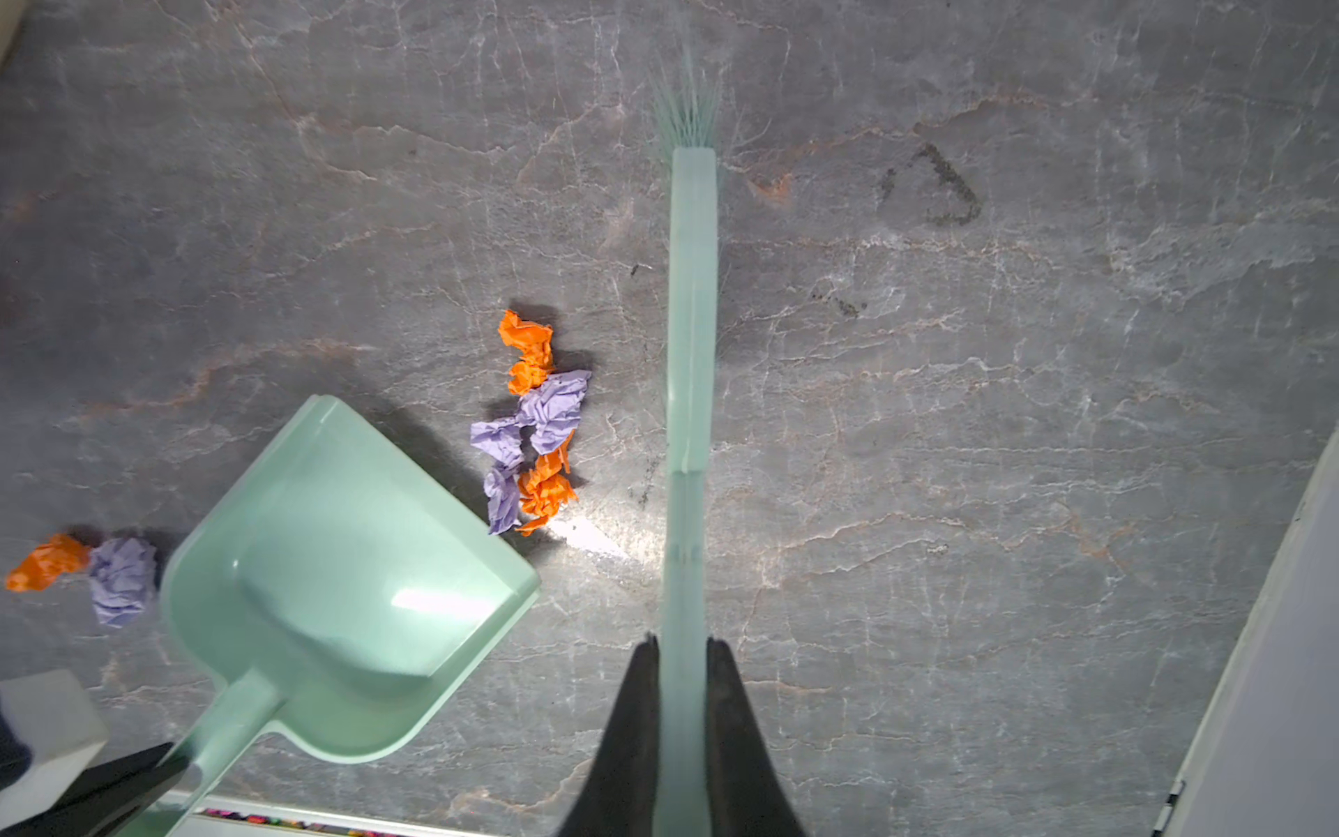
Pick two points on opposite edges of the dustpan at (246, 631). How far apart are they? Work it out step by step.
Actual span ≈ 13.6 cm
Opposite edges: (167, 562), (387, 755)
Span in the image = √((387 - 167)² + (755 - 562)²) = 293 px
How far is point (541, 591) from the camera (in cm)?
27.5
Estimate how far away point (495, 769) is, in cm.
30.4
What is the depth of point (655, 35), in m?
0.214
